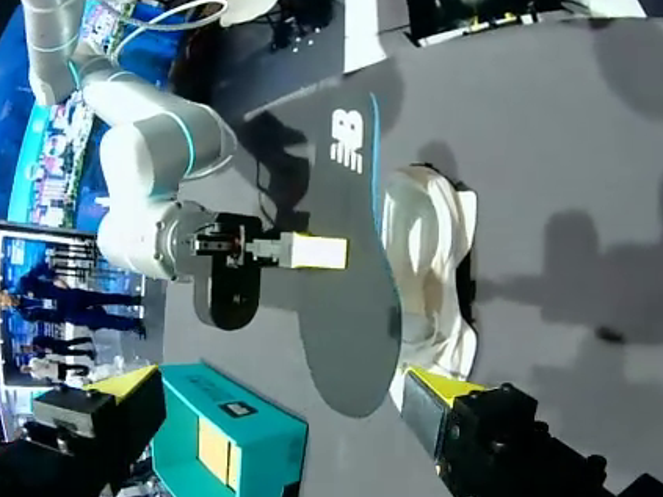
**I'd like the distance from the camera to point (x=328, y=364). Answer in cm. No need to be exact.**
25

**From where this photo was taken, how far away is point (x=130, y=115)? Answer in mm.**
397

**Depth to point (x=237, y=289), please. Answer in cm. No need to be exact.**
30

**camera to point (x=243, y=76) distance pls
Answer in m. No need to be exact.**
2.21

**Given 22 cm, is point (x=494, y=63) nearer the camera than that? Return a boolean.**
false

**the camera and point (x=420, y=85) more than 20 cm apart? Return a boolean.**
true

